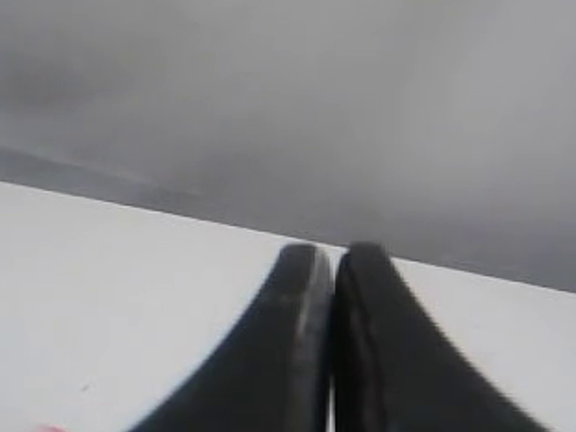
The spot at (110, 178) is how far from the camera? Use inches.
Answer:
37.0in.
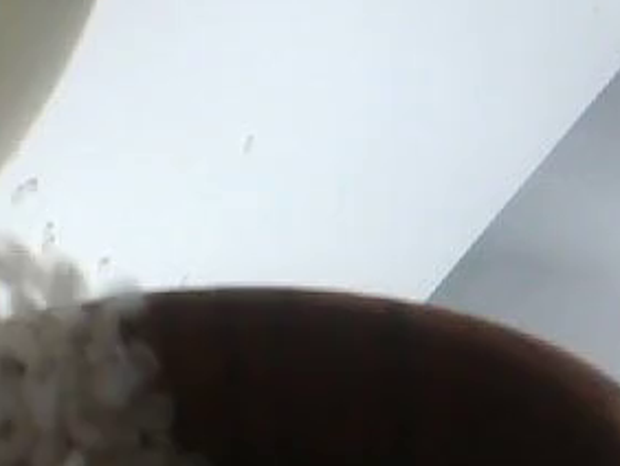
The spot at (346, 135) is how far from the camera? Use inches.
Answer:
14.4in.
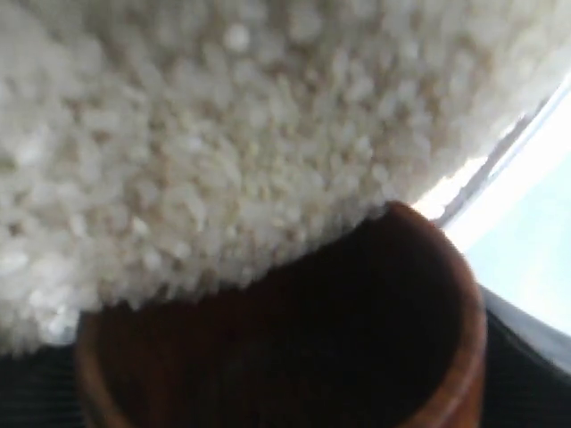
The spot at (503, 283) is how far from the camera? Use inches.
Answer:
20.5in.
